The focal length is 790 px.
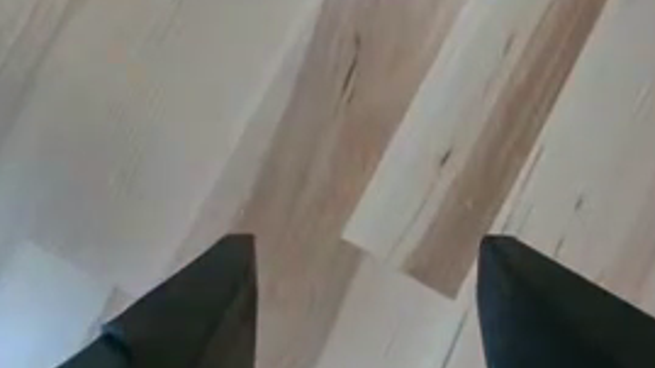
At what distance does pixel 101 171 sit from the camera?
0.25m

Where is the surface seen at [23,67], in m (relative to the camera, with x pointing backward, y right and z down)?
(-0.245, -0.096, -0.037)

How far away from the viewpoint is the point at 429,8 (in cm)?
26.6

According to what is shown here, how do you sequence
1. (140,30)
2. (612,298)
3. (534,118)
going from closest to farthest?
1. (612,298)
2. (140,30)
3. (534,118)

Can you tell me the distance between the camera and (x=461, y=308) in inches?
10.56

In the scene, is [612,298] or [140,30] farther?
[140,30]

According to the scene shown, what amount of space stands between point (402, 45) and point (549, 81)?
0.174ft

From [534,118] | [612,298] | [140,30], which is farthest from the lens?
[534,118]

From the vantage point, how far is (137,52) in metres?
0.25

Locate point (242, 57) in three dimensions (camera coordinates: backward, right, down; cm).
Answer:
(-25.6, -2.8, -4.2)

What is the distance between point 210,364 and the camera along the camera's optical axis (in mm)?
72

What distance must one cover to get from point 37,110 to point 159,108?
38 mm

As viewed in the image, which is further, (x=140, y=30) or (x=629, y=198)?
(x=629, y=198)

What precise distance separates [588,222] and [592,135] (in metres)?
0.03

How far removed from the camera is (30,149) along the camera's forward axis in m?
0.24

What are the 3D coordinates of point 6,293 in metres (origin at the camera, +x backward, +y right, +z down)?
(-0.244, -0.100, 0.034)

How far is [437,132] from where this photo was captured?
26.6 cm

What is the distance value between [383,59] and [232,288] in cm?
18.7

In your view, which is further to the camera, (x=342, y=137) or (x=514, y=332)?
(x=342, y=137)

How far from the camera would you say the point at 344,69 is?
0.26 meters

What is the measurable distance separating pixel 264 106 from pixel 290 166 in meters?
0.02

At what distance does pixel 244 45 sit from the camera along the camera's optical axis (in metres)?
0.26

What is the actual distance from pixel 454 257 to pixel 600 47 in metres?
0.09
